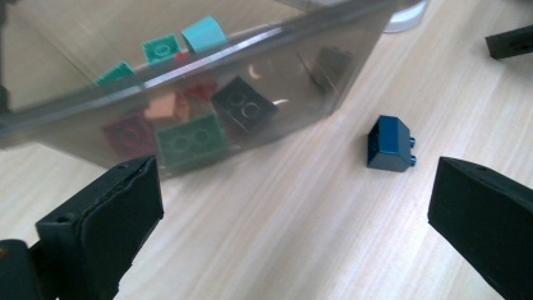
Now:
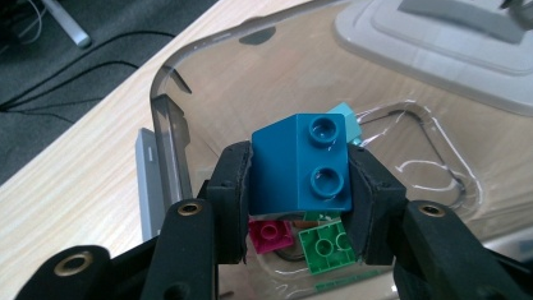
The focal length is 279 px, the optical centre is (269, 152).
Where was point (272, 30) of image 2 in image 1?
out of view
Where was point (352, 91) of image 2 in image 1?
[231, 18]
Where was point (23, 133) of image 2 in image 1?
out of view
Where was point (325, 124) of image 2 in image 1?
moved
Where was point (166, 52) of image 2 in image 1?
out of view
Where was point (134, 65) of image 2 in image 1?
hidden
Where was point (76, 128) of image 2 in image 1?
out of view
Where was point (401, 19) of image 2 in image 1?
out of view
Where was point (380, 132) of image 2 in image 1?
hidden
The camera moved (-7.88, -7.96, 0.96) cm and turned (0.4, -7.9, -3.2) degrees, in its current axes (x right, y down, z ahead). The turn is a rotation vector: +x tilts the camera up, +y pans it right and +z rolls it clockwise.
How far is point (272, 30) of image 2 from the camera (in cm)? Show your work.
Same point in image 1: out of view, so can't triangulate
Estimated depth ≈ 17.6 cm
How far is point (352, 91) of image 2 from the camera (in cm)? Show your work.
Same point in image 1: (231, 18)
Lens distortion: small
With the camera's turn undone = (231, 18) rotated by (-0.4, 7.9, 3.2) degrees = (277, 21)
Parallax in x = 277 - 352 = -75 px
Pixels from centre = 277 - 269 = 8 px
Depth = (focal length * move right - pixels from centre * move ahead) / parallax = (279 * (-7.88) - 8 * 0.96) / (-75) = (-2198.52 - 7.68) / (-75) = -2206.2 / (-75) = 29.4 cm
